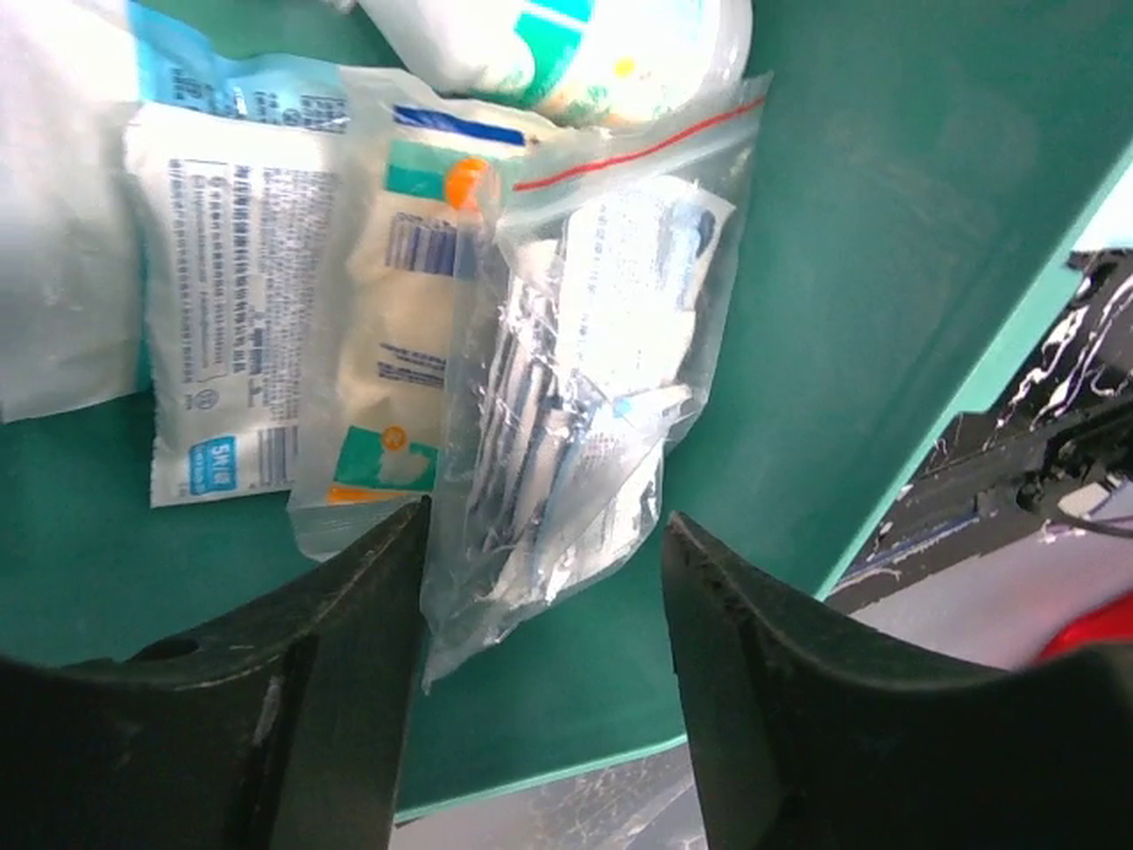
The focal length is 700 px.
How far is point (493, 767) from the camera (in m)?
0.139
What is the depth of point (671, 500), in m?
0.177
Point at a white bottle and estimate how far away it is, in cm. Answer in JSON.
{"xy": [572, 61], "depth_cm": 13.3}
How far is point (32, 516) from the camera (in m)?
0.144
